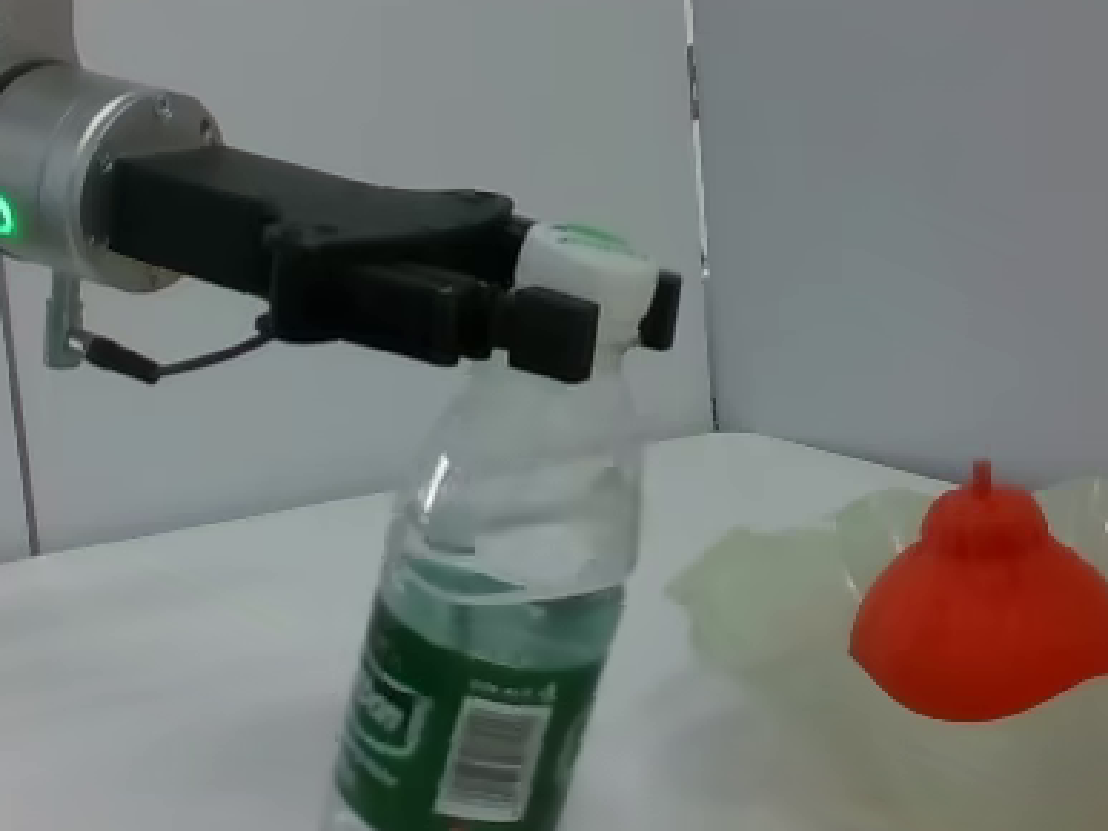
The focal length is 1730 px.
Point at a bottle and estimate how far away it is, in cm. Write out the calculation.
Position in the image: (516, 522)
Edge pixels: (386, 563), (616, 623)
Span in the image = √((616 − 386)² + (623 − 563)²) = 238 px
Physical span ≈ 5.8 cm
Distance = focal length × physical span ÷ span in the image = 1730 × 5.8 ÷ 238 = 42.2 cm
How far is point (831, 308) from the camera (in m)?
0.95
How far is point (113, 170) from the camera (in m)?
0.44
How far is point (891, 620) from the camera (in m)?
0.52
